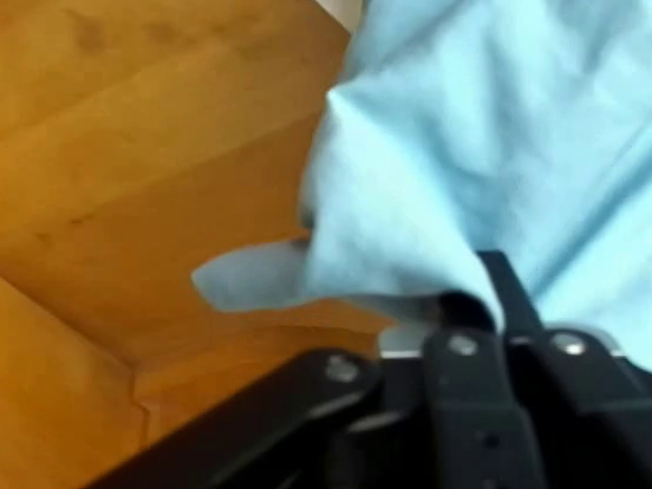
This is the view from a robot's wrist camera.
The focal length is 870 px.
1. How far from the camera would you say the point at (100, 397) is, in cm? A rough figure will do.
44 cm
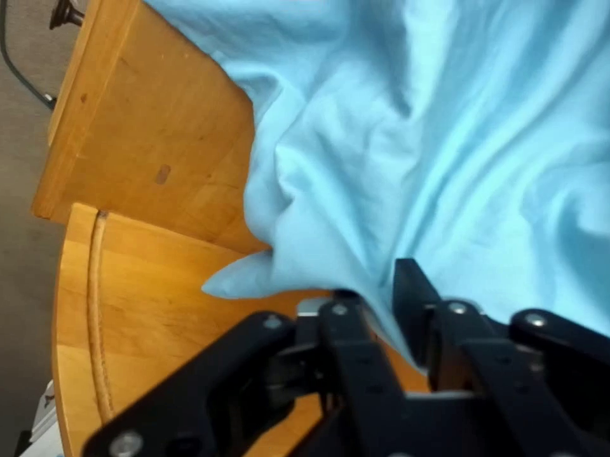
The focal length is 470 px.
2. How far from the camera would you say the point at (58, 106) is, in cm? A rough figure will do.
33 cm
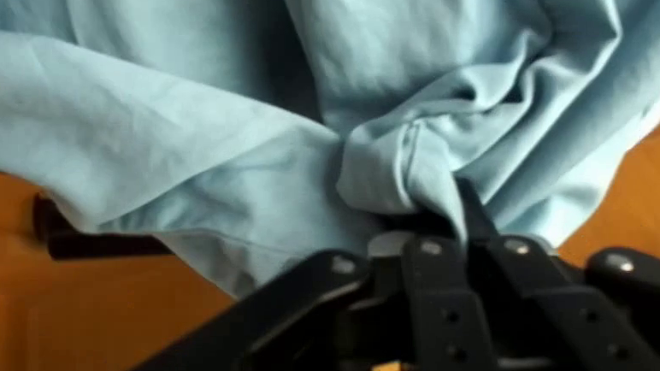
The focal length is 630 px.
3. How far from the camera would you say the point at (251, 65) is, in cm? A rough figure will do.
18 cm
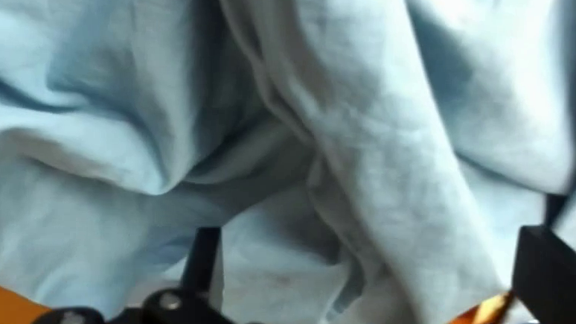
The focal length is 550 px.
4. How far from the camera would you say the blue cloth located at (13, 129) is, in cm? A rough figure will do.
20 cm
